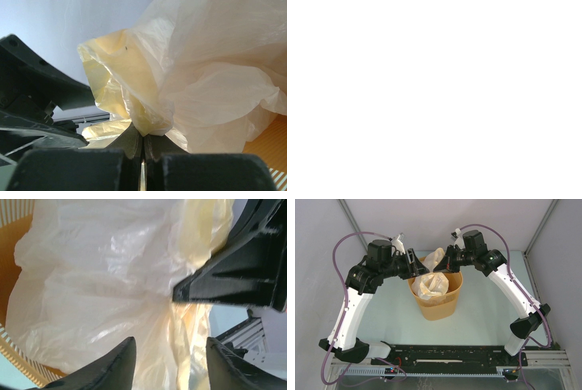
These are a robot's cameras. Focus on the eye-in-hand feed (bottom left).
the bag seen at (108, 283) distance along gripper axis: 5.4 centimeters
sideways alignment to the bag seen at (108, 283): Left: 5.1 centimeters
